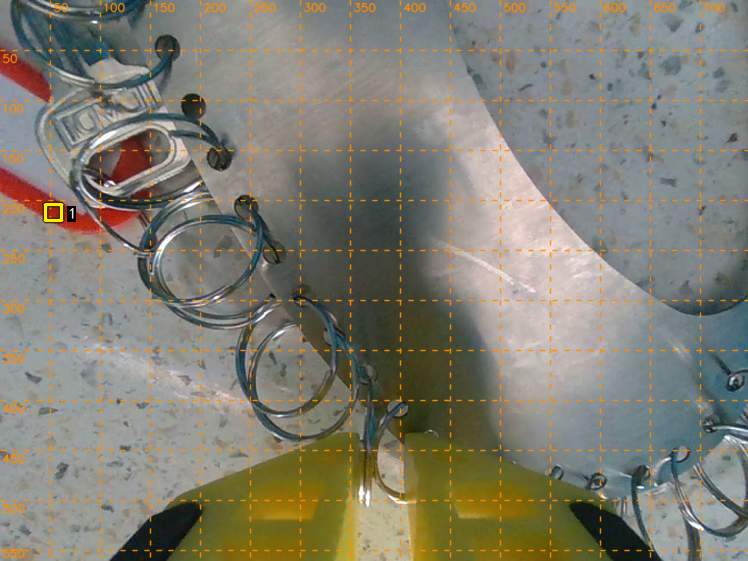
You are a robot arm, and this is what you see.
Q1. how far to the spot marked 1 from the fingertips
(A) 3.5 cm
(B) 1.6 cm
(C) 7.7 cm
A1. C

